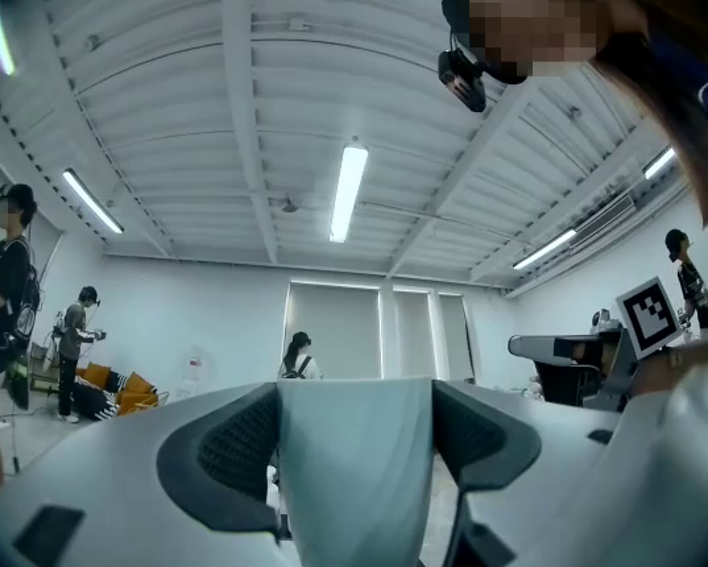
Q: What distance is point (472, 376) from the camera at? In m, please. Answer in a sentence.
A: The estimated depth of point (472, 376) from the camera is 3.46 m.
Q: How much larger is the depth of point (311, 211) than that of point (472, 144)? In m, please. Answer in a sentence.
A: From the camera, point (311, 211) is more distant than point (472, 144) by 1.00 m.
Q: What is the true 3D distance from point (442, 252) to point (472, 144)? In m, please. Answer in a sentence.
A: The Euclidean distance from point (442, 252) to point (472, 144) measures 2.05 m.
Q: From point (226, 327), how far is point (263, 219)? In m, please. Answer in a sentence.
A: A straight line from point (226, 327) to point (263, 219) would be 1.96 m long.
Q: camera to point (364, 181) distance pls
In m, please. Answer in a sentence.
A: In camera coordinates, point (364, 181) has a depth of 2.18 m.
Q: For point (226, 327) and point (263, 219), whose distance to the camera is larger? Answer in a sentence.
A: From the camera's viewpoint, the farther of point (226, 327) and point (263, 219) is point (226, 327).
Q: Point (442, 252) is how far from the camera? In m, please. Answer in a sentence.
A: From where the picture was taken, point (442, 252) is about 3.43 m away.
